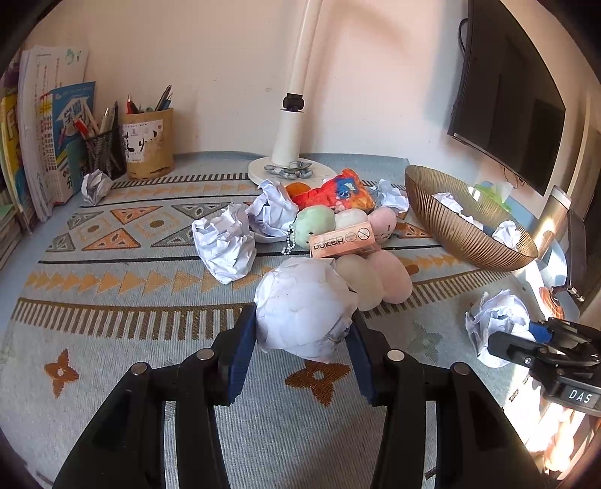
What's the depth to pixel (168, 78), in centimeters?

Depth: 29.5 cm.

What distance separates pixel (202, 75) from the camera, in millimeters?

That's 314 mm.

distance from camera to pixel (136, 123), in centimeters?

About 26.2 cm from the camera.

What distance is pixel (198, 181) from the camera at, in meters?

About 0.342 m from the camera.

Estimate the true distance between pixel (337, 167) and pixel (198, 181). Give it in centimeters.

approx 29.1 cm

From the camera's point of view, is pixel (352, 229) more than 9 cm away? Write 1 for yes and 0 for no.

1

